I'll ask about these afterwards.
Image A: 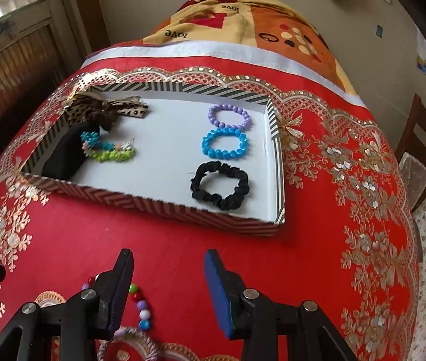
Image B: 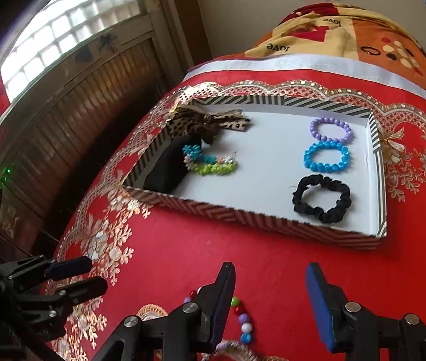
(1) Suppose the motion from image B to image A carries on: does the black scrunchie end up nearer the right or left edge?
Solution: Left
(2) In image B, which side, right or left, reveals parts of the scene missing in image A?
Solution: Left
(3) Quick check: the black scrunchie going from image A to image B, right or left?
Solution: Right
